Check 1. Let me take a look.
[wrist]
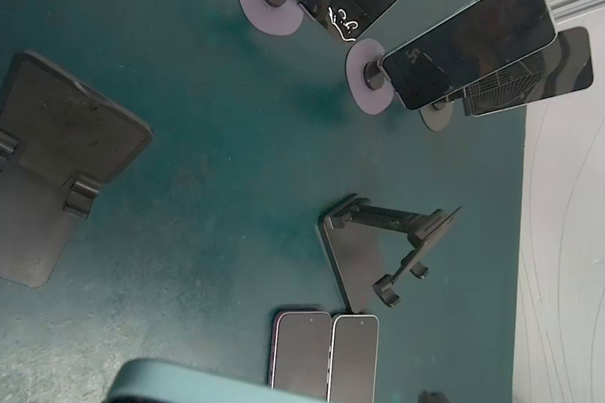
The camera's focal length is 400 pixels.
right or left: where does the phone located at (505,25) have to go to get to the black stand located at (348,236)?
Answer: left
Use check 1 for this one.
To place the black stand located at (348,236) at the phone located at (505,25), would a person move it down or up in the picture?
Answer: up
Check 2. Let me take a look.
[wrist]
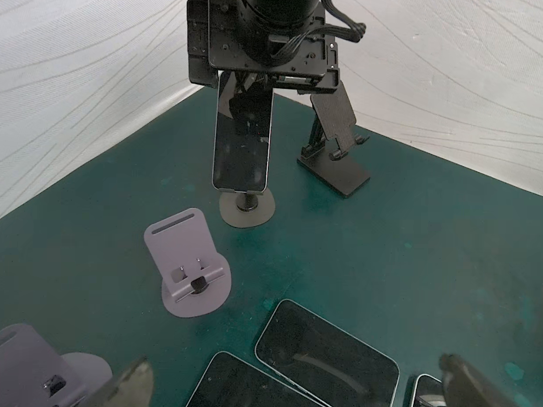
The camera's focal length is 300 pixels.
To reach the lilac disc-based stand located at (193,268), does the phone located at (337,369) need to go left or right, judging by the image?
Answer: left
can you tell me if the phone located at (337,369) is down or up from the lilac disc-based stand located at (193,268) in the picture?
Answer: down
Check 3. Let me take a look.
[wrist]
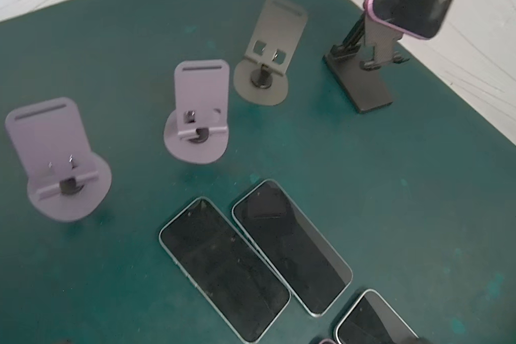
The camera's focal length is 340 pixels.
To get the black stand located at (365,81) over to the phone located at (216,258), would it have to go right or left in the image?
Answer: left
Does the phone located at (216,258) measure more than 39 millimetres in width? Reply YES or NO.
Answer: YES
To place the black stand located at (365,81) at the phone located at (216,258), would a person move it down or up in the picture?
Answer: down
